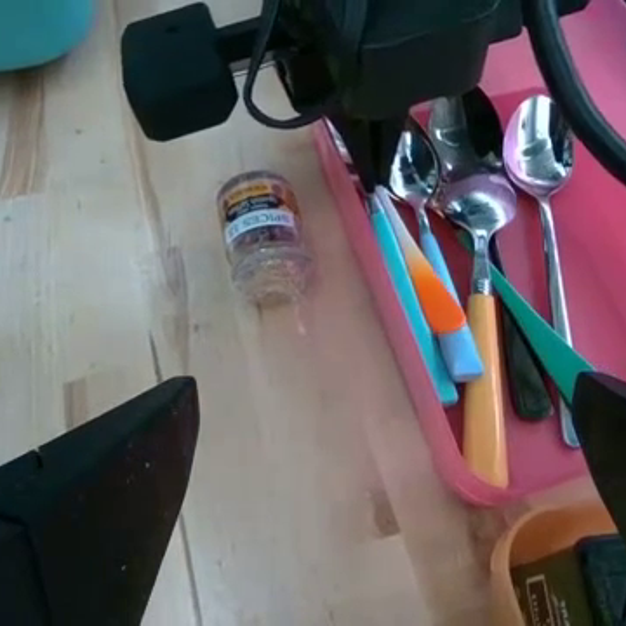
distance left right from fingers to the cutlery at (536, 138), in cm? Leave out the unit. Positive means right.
9.6
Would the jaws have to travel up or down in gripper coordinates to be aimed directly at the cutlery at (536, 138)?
up
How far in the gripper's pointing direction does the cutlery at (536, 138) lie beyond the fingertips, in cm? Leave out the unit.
23.7
